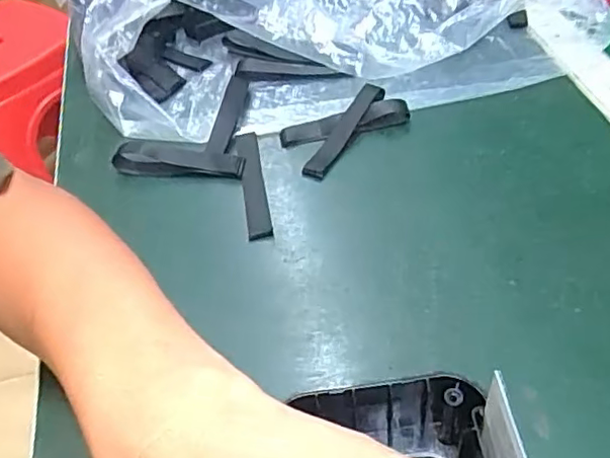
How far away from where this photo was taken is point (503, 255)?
367 mm

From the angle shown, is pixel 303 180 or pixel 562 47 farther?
pixel 562 47

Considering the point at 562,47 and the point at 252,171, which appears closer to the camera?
the point at 252,171

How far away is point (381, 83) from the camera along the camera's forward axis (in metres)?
0.473

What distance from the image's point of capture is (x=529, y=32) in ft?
1.706

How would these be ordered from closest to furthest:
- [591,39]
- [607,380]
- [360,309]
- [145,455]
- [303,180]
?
[145,455], [607,380], [360,309], [303,180], [591,39]

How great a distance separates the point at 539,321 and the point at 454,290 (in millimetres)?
49

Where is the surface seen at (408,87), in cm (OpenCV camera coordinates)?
(8.2, -11.2, 48.0)

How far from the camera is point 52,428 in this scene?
0.325 meters

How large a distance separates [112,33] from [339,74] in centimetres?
19.0

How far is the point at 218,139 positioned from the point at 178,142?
0.032m

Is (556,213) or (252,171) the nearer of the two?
(556,213)

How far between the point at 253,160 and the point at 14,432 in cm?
102.4

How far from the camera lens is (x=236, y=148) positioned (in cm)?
45.0

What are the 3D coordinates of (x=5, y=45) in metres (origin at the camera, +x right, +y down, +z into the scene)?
(-0.602, -0.369, 1.235)

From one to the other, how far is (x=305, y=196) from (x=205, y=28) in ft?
0.761

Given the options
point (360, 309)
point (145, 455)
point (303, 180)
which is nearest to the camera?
point (145, 455)

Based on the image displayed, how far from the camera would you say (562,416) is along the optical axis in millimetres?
297

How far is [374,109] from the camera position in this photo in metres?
0.450

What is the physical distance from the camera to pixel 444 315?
13.47 inches

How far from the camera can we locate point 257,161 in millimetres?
437

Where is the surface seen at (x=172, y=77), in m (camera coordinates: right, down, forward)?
(-0.115, -0.131, 0.528)

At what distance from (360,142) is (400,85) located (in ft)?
0.215
